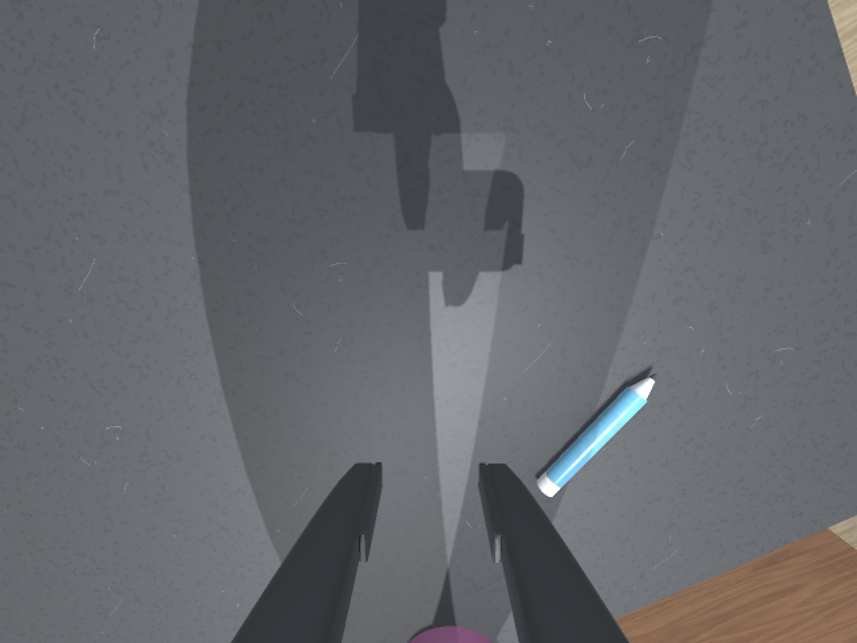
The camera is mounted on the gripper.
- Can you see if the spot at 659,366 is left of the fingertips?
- no
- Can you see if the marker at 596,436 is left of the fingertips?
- no
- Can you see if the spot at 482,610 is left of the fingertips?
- no
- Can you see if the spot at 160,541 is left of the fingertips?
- yes
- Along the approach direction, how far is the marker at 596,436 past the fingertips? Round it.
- 11 centimeters
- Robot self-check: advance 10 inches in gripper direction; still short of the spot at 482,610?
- no
